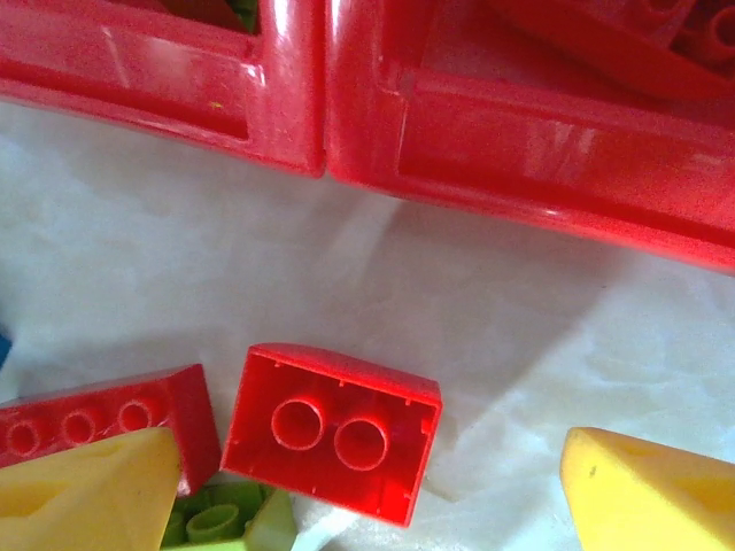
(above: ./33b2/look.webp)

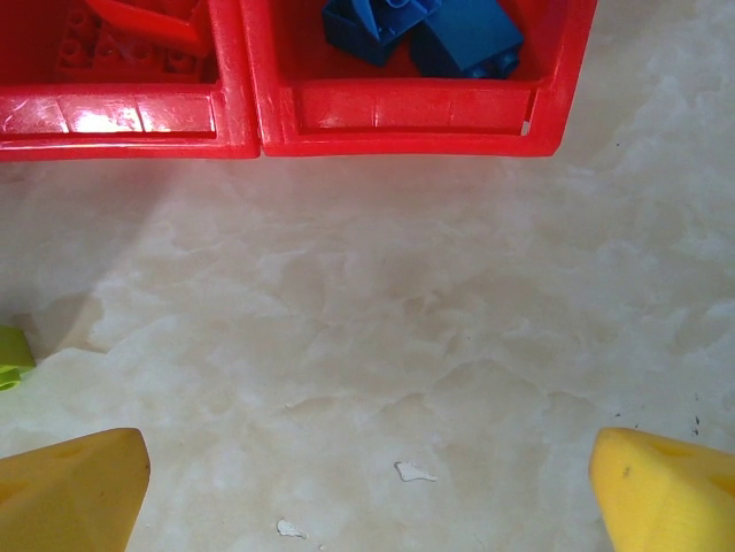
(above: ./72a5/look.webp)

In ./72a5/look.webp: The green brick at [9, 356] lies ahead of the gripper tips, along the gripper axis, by 0.080 m.
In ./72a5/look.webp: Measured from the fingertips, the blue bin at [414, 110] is 0.130 m away.
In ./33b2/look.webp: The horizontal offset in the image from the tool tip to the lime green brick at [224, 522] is 0.037 m to the left.
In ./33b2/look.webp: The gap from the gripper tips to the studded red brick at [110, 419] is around 0.072 m.
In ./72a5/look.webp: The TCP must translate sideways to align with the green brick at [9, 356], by 0.144 m to the left.
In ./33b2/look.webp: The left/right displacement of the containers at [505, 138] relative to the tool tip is 0.025 m to the right.
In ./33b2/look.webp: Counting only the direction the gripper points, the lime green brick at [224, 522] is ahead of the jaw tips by 0.008 m.
